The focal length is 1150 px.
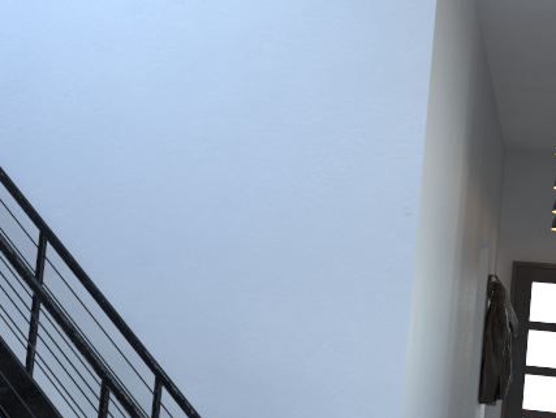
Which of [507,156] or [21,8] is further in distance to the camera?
[507,156]

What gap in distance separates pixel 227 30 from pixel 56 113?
831 millimetres

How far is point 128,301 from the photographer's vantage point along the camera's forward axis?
15.9 ft

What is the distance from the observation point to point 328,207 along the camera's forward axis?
4.71 metres

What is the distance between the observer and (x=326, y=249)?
4.69 m

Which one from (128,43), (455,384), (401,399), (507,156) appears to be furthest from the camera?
(507,156)

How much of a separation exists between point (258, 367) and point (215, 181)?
796 millimetres

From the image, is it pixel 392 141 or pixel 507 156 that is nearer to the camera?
pixel 392 141

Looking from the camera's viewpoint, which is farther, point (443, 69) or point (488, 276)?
point (488, 276)

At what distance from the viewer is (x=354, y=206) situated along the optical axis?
4.69 metres

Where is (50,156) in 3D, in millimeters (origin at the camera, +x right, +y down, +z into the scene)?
(-987, -225, 5012)

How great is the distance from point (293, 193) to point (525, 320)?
7.35 m

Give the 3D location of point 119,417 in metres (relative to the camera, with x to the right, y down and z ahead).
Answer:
(-0.66, 0.87, 4.81)

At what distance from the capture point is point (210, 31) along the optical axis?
16.1 ft

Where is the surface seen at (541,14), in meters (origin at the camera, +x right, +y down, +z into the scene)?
(1.56, -1.15, 6.86)

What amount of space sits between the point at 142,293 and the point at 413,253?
1.15m

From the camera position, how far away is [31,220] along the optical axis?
467 centimetres

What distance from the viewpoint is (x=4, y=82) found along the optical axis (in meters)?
5.10

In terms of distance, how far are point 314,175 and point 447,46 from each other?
3.32ft

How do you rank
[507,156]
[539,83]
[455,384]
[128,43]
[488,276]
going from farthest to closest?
[507,156] > [488,276] > [539,83] > [455,384] > [128,43]

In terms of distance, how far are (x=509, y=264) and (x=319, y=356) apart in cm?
739

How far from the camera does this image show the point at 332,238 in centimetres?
469

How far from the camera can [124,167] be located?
194 inches
